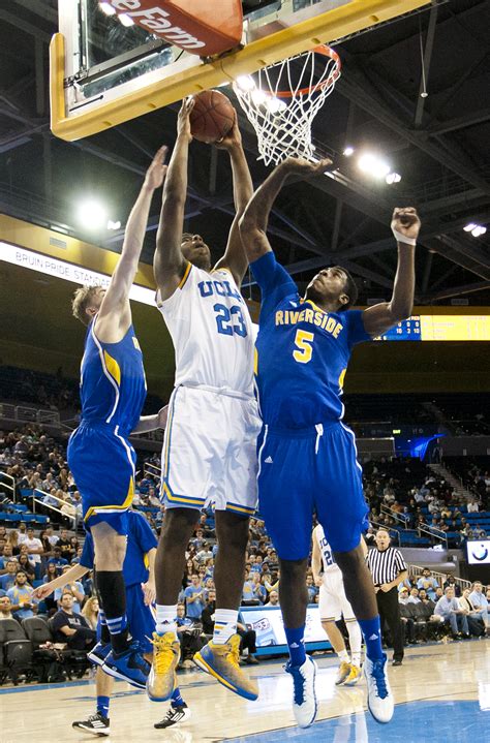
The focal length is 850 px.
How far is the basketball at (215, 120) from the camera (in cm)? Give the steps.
Endpoints: (212, 90), (212, 143)
Physical size ≈ 31.2 cm
Apparent size = 143 − 90 = 53 px
Depth = focal length × physical size / apparent size = 850 × 31.2 / 53 = 500.4 cm
